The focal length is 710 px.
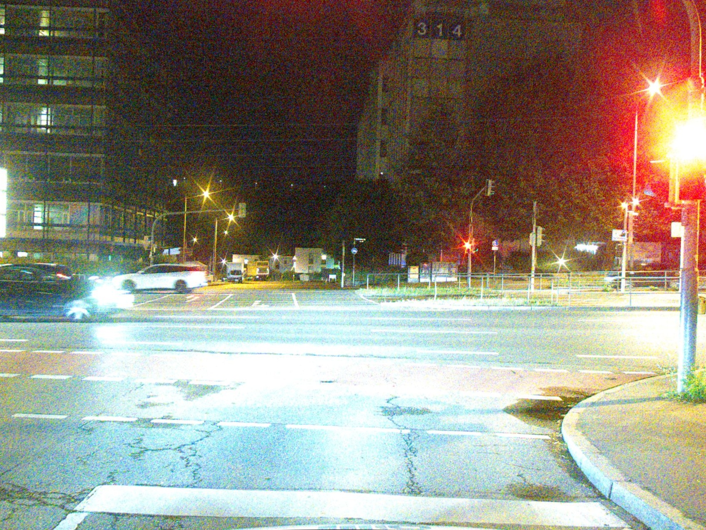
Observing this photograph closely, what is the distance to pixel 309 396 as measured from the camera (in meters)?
8.56

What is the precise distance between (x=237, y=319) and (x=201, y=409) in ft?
39.8

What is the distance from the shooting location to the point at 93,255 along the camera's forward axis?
193 ft

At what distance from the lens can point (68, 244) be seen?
58.4 meters

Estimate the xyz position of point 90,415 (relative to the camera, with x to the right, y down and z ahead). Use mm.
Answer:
(-2646, 1443, 7121)

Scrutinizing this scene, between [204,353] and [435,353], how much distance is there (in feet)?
13.7

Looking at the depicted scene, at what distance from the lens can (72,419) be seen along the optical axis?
694cm

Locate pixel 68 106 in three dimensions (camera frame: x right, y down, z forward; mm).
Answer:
(-23451, -12423, 58174)

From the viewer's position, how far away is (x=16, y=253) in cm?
5964

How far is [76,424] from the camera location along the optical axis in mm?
6719

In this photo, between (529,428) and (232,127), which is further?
(232,127)

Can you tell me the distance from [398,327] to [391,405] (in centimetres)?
985

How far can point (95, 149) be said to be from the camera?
58.4 metres

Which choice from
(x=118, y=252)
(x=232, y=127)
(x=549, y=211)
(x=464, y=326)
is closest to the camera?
(x=464, y=326)

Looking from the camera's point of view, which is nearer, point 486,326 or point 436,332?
point 436,332

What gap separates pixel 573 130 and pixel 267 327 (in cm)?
4115

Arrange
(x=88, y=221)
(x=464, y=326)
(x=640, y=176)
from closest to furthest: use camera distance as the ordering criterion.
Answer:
(x=464, y=326) < (x=640, y=176) < (x=88, y=221)

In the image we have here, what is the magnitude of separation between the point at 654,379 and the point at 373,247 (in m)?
49.1

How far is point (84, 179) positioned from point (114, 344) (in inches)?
1907

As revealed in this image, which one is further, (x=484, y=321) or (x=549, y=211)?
(x=549, y=211)

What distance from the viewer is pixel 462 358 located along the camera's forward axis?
12.5 meters

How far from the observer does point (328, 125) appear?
90.2 ft

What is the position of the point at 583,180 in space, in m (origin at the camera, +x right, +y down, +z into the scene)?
(16.34, -5.67, 50.84)
